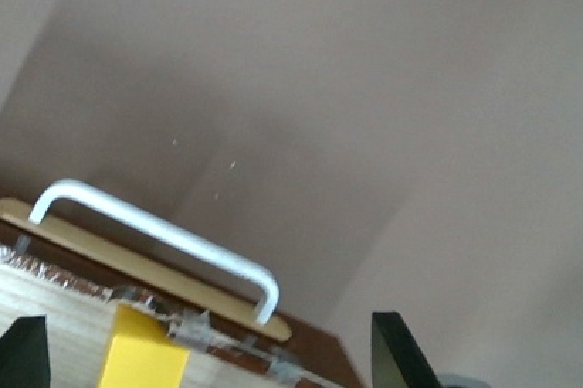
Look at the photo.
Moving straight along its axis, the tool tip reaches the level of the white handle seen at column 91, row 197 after 16.6 centimetres.
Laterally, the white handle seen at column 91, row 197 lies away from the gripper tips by 8.1 centimetres left.
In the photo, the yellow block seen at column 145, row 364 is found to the left of the gripper.
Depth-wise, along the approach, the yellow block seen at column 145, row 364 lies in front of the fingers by 15.7 centimetres.
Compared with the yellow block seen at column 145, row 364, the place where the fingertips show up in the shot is higher.
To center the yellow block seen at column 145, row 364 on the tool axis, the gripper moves 5.0 centimetres left and 10.5 centimetres down.
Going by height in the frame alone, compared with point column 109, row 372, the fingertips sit higher.
